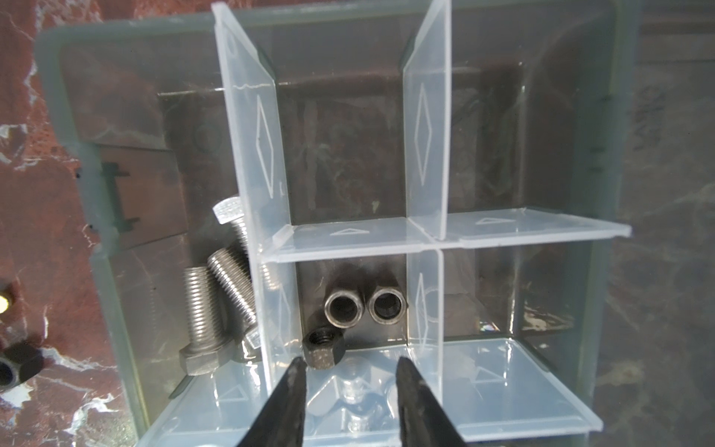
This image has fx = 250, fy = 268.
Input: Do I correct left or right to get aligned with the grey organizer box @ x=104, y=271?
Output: left
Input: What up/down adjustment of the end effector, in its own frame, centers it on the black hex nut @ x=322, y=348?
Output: down 25 millimeters
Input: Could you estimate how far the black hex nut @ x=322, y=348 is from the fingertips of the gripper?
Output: approx. 41 millimeters
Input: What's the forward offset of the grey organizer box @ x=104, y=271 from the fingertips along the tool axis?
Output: approx. 15 millimeters
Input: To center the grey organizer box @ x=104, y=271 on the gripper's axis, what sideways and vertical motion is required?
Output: left 96 millimeters and up 30 millimeters
